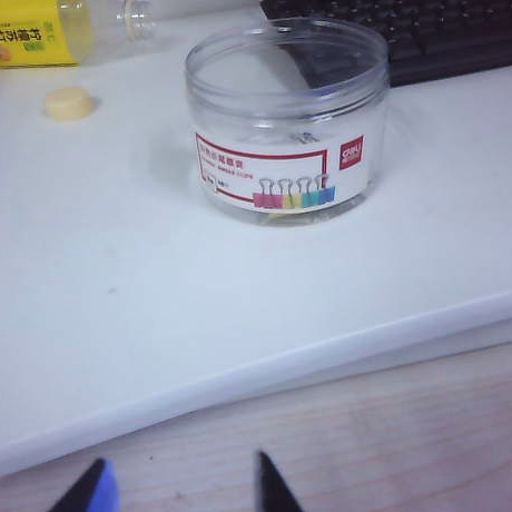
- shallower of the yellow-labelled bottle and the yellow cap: The yellow cap.
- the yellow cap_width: 40 mm.
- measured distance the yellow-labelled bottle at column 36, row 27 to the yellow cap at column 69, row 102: 111 mm.
